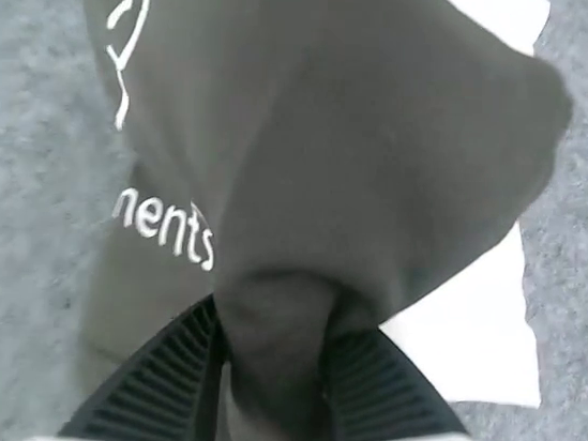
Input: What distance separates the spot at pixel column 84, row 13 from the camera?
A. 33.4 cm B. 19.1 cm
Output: B. 19.1 cm
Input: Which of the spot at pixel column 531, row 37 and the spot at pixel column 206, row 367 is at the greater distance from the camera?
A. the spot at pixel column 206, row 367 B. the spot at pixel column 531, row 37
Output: B. the spot at pixel column 531, row 37
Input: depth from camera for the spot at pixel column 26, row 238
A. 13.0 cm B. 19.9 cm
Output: B. 19.9 cm
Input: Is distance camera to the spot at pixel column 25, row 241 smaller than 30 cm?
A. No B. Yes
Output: B. Yes
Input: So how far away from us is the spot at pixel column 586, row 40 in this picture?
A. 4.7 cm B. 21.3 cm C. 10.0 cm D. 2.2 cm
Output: B. 21.3 cm
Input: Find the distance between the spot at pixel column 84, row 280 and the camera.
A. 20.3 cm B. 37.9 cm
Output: A. 20.3 cm
